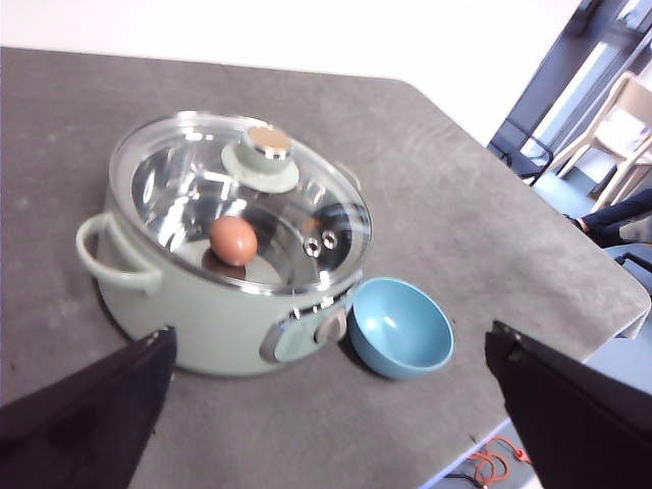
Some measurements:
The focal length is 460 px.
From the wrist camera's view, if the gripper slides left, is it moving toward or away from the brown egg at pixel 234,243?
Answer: toward
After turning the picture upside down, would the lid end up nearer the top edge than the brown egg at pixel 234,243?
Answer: no
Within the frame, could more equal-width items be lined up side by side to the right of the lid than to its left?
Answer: yes
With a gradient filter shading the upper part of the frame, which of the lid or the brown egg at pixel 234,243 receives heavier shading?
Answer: the lid
